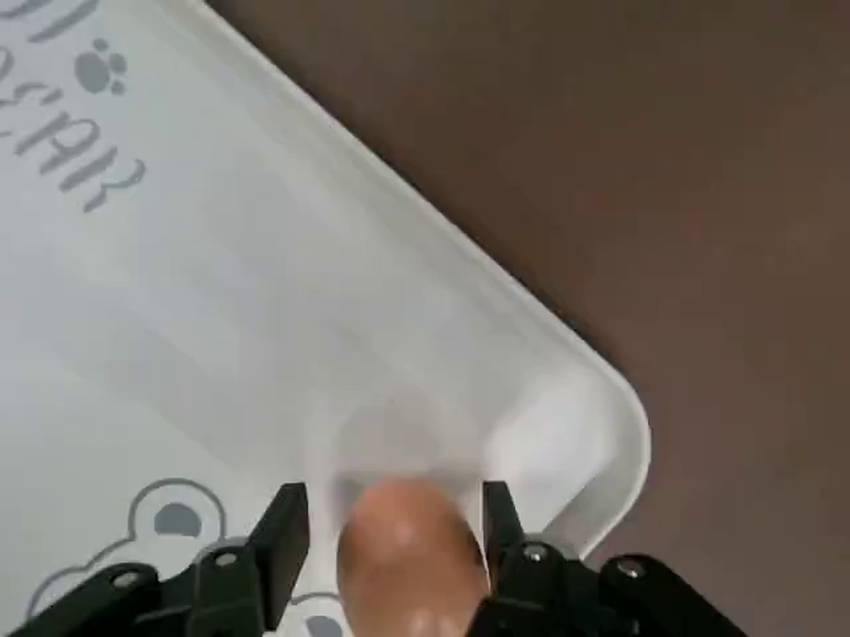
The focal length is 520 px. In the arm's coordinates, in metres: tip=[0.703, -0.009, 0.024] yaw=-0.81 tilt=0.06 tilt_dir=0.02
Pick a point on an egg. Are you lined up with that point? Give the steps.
Egg: pixel (412, 573)
Spot straight below the gripper: (398, 500)
Error right in the image ≈ 0.004 m
Error up in the image ≈ -0.009 m
Image right, in the arm's axes = (cos(yaw), sin(yaw)) = (cos(-0.81), sin(-0.81)) = (0.689, -0.724)
Image up, in the arm's axes = (-sin(yaw), cos(yaw)) = (0.724, 0.689)
Move = error right × image right + error up × image up = 0.004 × (0.689, -0.724) + (-0.009) × (0.724, 0.689) = (-0.004, -0.009) m
Target = tip + move = (0.703, -0.009) + (-0.004, -0.009) = (0.699, -0.018) m
Length of the move = √((-0.004)² + (-0.009)²) = 0.010 m
Lined up (within 0.02 m)? 0.010 < 0.02, so yes
